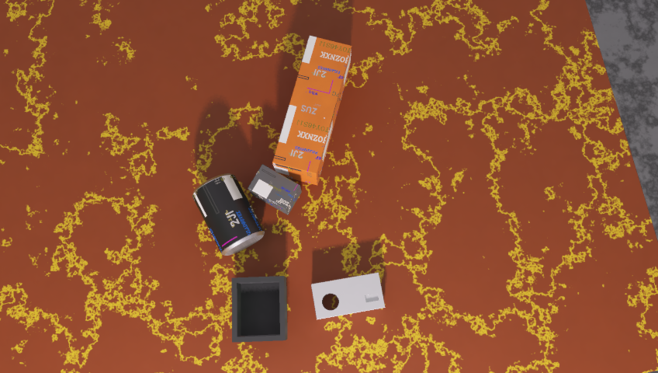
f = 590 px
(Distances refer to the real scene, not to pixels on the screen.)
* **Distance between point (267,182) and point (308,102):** 13.7 cm
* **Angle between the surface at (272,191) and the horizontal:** 0 deg
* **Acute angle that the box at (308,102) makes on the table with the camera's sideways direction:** 75 deg
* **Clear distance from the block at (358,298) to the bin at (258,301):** 4.0 cm
